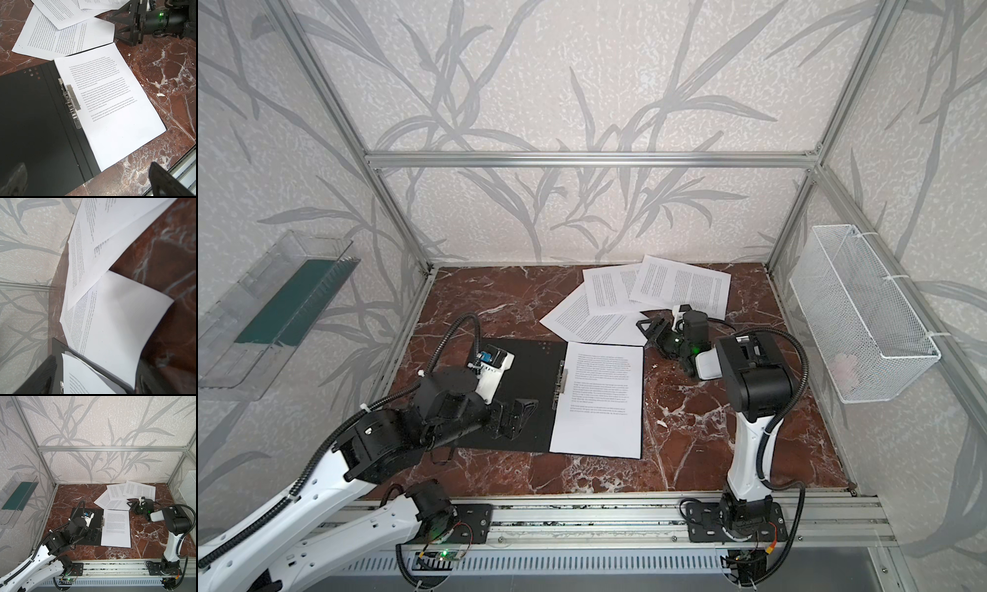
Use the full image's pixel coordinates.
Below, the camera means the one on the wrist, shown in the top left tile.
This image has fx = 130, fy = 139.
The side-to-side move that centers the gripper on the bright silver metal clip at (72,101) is 3.7 cm to the left.
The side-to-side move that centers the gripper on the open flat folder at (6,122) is 18.5 cm to the left.
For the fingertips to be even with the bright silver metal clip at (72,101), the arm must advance 23.0 cm.
